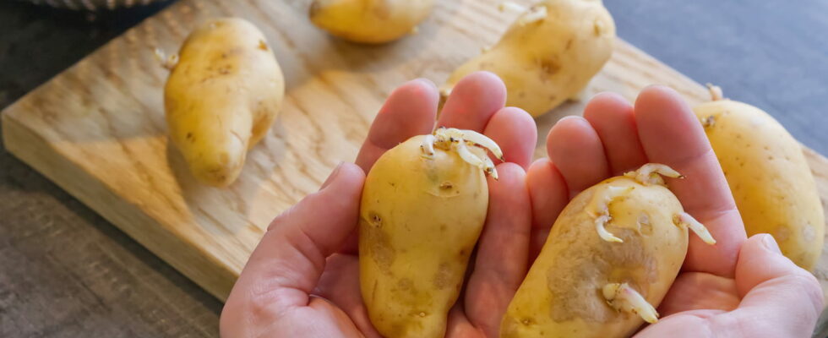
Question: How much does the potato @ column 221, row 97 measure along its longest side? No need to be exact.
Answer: 70 mm.

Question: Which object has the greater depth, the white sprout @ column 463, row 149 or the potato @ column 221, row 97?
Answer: The potato.

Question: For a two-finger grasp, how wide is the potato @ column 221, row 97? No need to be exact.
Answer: 48 mm.

